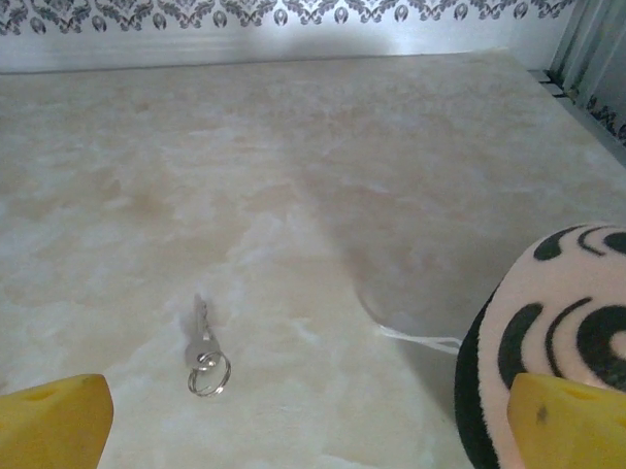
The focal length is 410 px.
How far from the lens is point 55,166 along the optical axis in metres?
0.302

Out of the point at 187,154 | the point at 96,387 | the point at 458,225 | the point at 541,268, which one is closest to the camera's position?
the point at 96,387

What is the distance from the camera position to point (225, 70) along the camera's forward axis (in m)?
0.412

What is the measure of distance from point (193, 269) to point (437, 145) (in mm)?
205

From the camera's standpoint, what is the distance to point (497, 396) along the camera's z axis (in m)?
0.112

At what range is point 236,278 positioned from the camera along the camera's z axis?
0.739 ft

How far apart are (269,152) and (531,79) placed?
0.885ft

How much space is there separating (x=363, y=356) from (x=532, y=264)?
3.44 inches

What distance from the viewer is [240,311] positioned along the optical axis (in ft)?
0.689

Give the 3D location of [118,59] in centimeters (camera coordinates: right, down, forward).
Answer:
(-20.3, -18.2, 42.0)

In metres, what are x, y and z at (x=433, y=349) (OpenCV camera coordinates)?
(0.058, 0.055, 0.193)

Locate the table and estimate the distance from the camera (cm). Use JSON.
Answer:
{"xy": [133, 176], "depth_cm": 29.1}

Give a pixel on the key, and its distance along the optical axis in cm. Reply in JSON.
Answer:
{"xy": [200, 349], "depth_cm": 19.5}

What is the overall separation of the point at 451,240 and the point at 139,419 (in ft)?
0.622

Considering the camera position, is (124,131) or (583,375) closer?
(583,375)

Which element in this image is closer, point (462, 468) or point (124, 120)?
point (462, 468)

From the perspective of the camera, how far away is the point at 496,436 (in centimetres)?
10.7

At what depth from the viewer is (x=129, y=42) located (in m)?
0.410

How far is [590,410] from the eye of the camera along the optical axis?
0.072m
